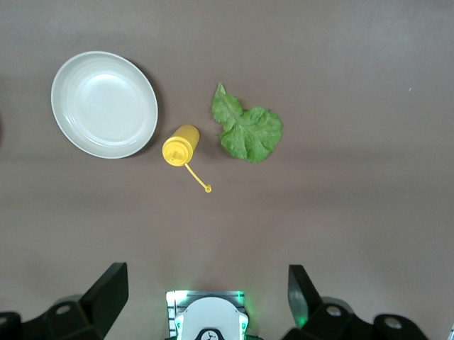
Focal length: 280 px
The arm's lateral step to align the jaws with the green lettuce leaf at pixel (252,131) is six centimetres to the right.
